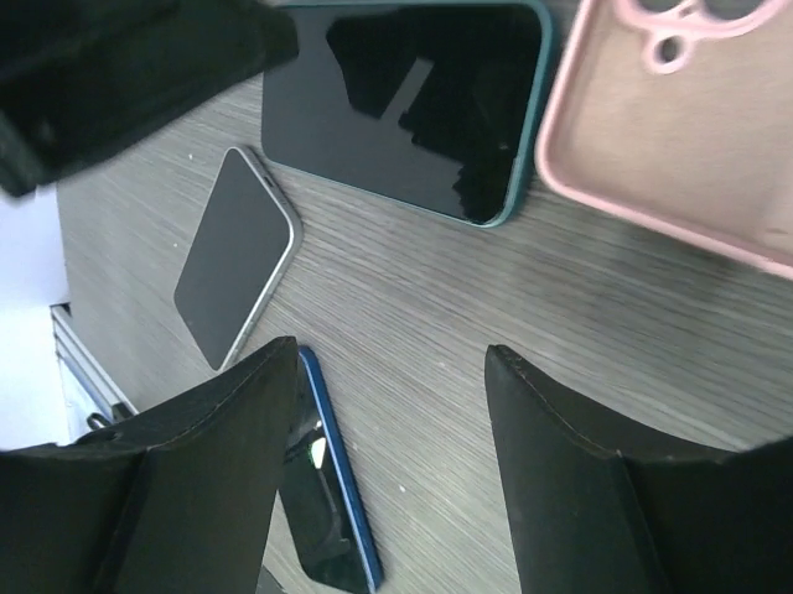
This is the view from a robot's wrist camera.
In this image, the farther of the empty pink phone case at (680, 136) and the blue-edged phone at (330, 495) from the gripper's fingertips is the blue-edged phone.
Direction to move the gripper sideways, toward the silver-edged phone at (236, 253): left.
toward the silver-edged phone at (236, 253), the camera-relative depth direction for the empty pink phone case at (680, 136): farther
